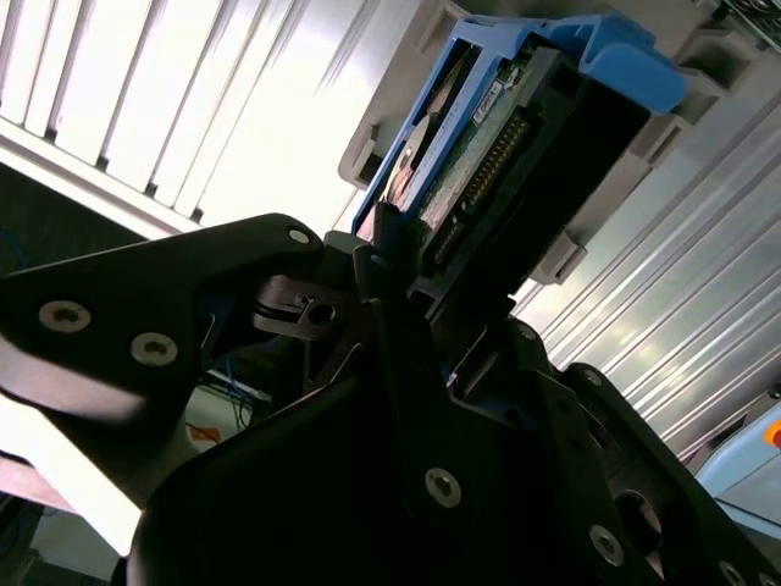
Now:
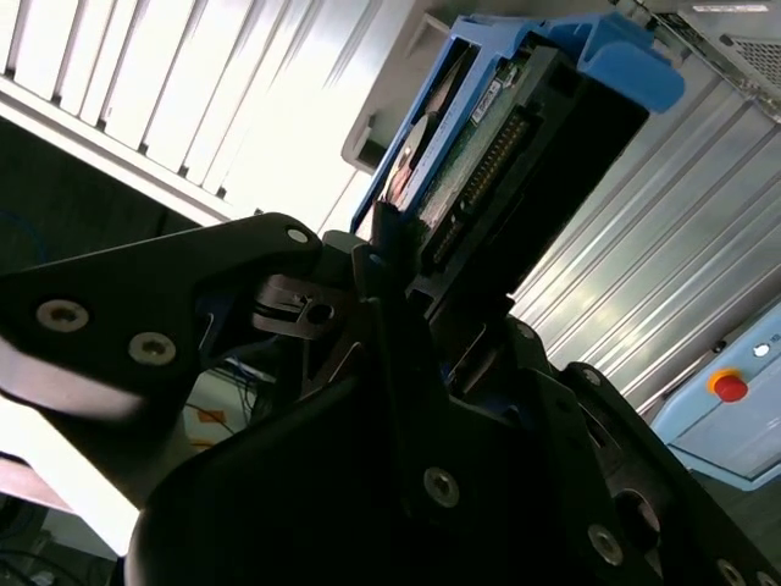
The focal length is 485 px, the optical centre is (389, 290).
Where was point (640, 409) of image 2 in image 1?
[681, 452]
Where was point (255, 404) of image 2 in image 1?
[250, 422]
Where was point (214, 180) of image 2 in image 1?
[187, 199]
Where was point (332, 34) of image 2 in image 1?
[328, 26]
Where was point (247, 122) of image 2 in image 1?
[226, 133]
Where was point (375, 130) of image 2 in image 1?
[378, 143]
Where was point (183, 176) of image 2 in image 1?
[151, 196]
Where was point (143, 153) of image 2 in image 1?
[102, 169]
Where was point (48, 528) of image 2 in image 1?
[36, 547]
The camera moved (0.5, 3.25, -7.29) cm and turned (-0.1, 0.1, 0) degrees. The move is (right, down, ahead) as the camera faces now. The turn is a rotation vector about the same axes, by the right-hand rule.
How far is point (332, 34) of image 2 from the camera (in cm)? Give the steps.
Same point in image 1: (328, 26)
Lens distortion: small
Without the rotation = (328, 26) rotated by (0.1, -0.1, 0) degrees = (327, 25)
Parallax in y = 25 − 34 = -9 px, too small to triangulate
Depth ≈ 39.9 cm
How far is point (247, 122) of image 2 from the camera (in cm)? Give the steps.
Same point in image 1: (226, 133)
Lens distortion: small
Without the rotation = (226, 133) rotated by (0.1, -0.1, 0) degrees = (225, 132)
Parallax in x = 225 − 247 = -22 px
Pixels from centre = 225 − 389 = -164 px
Depth = (focal length × move right − pixels from centre × move ahead) ÷ parallax = (485 × 0.5 − (-164) × (-7.29)) ÷ (-22) = (242.5 − 1195.56) ÷ (-22) = -953.06 ÷ (-22) = 43.3 cm
